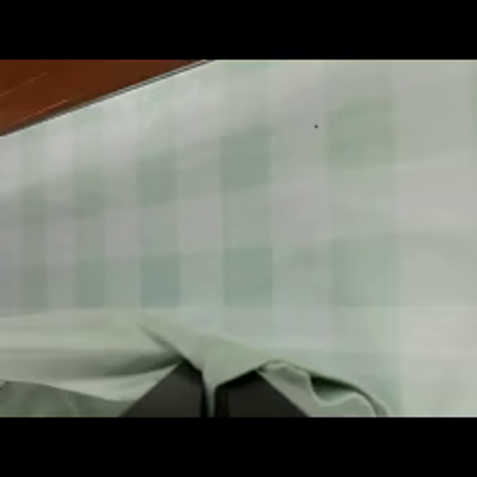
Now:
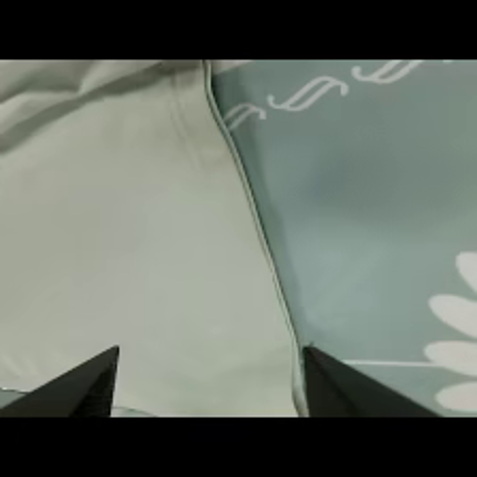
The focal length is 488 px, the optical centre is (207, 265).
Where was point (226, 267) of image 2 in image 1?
out of view
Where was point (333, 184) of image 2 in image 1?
out of view
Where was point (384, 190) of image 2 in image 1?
out of view
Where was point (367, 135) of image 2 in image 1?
out of view
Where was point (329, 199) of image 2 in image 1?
out of view
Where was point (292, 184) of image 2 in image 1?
out of view
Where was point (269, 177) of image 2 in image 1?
out of view
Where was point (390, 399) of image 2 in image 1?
on the gripper
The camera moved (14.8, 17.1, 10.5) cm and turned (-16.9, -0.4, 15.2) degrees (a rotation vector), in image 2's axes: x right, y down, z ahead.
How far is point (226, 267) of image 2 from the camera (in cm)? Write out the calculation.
In image 1: out of view, so can't triangulate
Estimated depth ≈ 25.1 cm
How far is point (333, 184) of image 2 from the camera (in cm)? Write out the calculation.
In image 1: out of view, so can't triangulate
Estimated depth ≈ 20.4 cm
